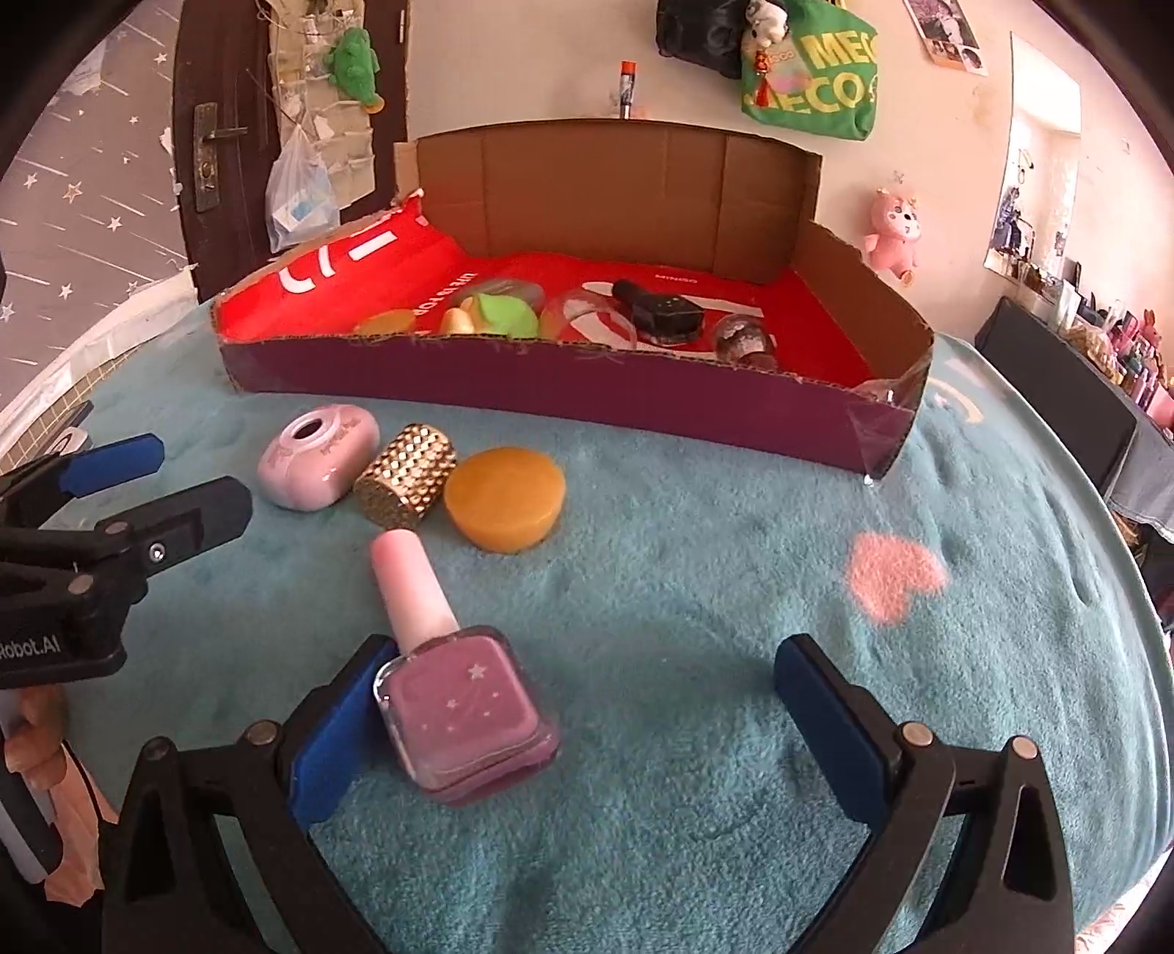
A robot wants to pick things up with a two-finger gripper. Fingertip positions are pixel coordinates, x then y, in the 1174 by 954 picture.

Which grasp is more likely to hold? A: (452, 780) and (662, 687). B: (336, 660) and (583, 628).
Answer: B

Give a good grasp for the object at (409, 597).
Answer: [[356, 724], [553, 646]]

